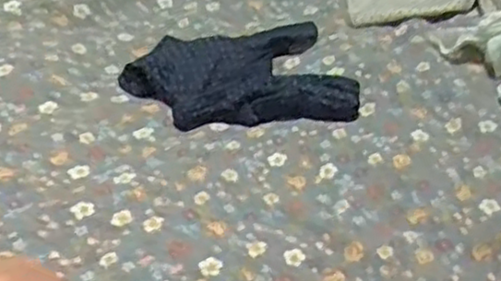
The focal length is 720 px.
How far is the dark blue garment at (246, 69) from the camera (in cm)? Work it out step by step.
Edge pixels: (129, 94), (356, 80)
Actual span ~ 16.6 cm
Span in pixels = sqrt((356 - 129)**2 + (94 - 80)**2) = 227 px
Depth = focal length * actual span / span in pixels = 720 * 16.6 / 227 = 52.7 cm
